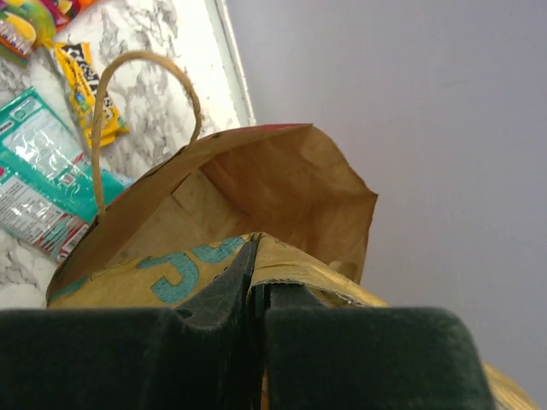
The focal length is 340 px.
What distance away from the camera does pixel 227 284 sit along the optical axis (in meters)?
0.09

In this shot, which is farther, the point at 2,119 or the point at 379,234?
the point at 379,234

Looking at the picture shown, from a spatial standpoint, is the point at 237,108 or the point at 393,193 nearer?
the point at 393,193

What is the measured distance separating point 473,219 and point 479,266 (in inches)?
2.44

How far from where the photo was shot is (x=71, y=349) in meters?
0.03

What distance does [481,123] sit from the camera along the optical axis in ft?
1.19

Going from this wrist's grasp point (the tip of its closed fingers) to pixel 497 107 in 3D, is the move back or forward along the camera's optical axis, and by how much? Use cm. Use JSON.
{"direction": "forward", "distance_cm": 19.8}

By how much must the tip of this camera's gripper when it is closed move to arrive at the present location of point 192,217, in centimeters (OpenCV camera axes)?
(-11.4, -0.2, 34.6)

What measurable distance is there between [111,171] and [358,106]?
13.32 inches

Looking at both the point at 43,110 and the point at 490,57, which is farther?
the point at 43,110

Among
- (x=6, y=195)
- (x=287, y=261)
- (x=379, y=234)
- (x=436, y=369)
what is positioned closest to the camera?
(x=436, y=369)

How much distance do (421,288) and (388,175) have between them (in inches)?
6.71

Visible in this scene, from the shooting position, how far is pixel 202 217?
502 mm

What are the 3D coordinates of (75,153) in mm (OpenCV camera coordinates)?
(-222, -59, 371)

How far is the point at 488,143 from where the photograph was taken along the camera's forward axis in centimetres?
36.5

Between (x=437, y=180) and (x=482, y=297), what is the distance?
6.34 inches

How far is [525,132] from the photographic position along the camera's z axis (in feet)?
1.11

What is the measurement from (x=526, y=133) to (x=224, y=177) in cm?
35.4

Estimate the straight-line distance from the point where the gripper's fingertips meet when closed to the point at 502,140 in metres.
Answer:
0.33

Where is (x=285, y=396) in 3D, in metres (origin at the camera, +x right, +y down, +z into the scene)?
(0.001, 0.017, 0.029)

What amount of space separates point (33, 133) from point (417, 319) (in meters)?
0.43

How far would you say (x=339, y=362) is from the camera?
0.03 meters

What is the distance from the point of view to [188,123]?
50.8cm

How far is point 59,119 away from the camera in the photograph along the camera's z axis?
374mm

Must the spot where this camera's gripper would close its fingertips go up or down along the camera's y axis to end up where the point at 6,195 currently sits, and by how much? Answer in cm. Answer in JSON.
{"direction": "up", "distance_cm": 3.0}

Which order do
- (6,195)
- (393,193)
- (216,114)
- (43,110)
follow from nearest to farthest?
(6,195) → (43,110) → (393,193) → (216,114)

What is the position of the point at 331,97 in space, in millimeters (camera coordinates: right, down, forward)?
(81, -156, 483)
